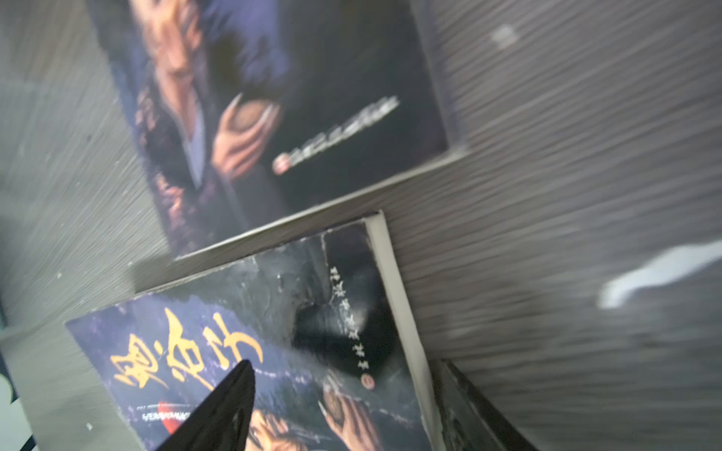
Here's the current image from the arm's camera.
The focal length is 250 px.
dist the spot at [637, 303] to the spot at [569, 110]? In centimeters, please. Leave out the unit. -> 5.2
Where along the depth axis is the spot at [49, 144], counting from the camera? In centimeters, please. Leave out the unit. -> 22.0
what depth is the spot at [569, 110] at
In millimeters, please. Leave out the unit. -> 68
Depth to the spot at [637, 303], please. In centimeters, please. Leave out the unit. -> 6.8
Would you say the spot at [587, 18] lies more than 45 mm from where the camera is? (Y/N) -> Y
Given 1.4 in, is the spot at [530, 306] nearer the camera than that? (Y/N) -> N
